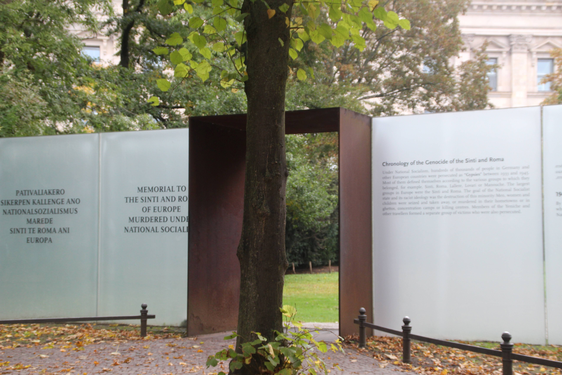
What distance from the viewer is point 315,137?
63.7ft

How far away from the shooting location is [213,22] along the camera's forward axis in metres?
5.07

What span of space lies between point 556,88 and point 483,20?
13.6 meters

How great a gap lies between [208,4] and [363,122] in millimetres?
9905

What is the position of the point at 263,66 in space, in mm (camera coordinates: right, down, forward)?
(-161, -1097, 4457)

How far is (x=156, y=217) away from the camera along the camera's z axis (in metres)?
8.77

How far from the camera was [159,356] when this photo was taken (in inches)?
254

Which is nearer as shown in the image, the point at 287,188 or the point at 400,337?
the point at 400,337

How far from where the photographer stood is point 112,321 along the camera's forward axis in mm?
8922

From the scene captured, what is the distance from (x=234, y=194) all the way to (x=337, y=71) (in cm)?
1414

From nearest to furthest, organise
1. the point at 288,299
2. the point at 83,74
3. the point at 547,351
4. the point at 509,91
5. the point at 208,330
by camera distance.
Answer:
the point at 547,351 → the point at 208,330 → the point at 83,74 → the point at 288,299 → the point at 509,91

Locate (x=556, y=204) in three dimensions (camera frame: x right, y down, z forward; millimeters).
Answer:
(3974, 245, 7109)

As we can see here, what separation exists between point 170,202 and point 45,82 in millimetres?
5775

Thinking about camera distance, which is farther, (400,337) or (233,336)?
(400,337)

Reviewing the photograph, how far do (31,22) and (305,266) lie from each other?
17010 millimetres

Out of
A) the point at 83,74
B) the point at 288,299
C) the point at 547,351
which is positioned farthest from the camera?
the point at 288,299

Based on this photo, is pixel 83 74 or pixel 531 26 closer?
pixel 83 74

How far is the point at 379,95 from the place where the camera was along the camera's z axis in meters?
22.1

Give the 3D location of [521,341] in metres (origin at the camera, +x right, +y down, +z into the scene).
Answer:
(3.43, 2.20, 7.02)

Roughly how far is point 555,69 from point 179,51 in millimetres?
34990

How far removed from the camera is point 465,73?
22.2m

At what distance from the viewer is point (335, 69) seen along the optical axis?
71.7ft

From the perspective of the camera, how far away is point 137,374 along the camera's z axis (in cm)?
559
